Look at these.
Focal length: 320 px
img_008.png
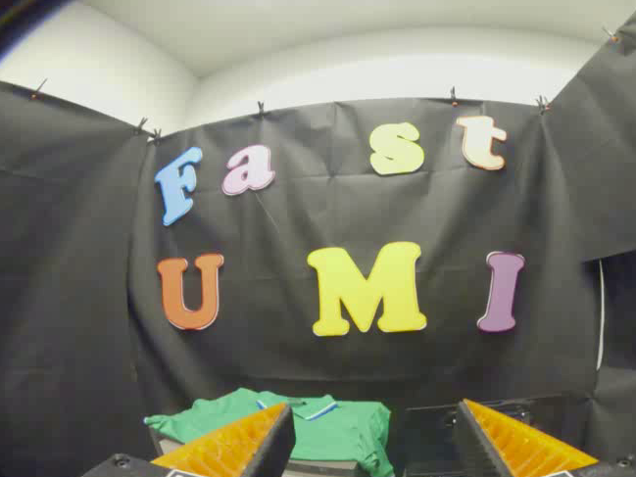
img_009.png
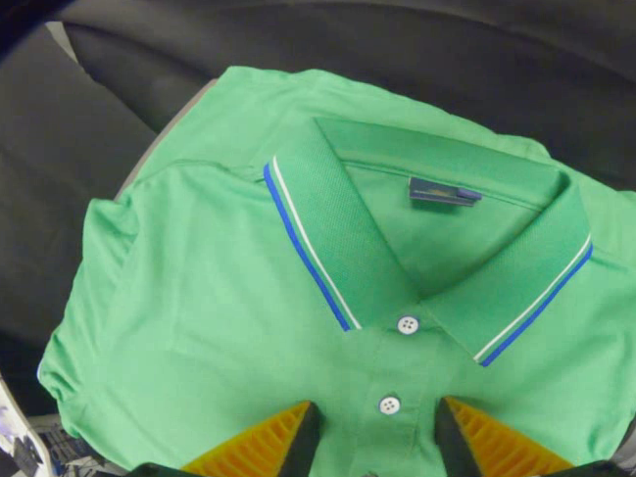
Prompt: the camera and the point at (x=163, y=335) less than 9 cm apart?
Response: no

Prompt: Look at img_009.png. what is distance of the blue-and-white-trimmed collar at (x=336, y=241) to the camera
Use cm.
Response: 14.0 cm

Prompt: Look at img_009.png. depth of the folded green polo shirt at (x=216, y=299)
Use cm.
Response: 14.6 cm

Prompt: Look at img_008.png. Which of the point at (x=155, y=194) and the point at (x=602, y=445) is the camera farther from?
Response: the point at (x=155, y=194)

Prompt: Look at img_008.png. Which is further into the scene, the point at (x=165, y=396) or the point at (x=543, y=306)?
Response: the point at (x=165, y=396)

